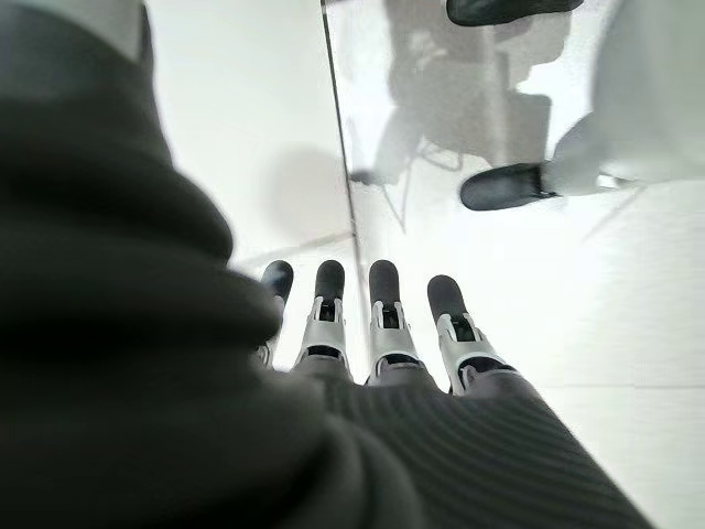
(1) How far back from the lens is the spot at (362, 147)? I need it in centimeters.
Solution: About 59.6 cm.
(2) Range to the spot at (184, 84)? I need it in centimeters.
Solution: About 26.3 cm.
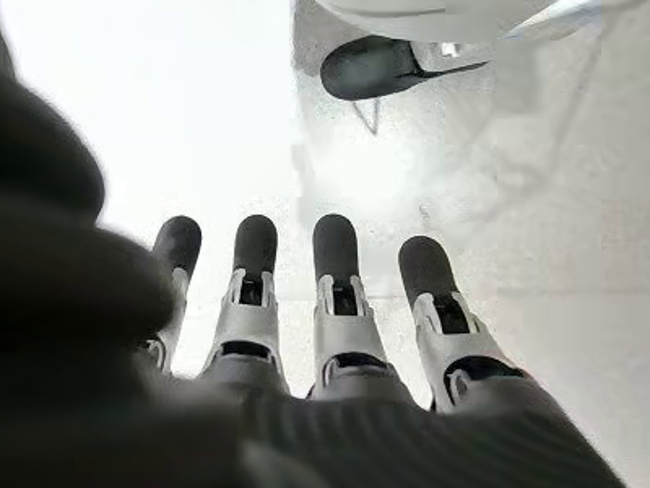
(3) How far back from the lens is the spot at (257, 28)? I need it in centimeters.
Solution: About 53.9 cm.
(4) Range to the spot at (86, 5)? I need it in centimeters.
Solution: About 51.0 cm.
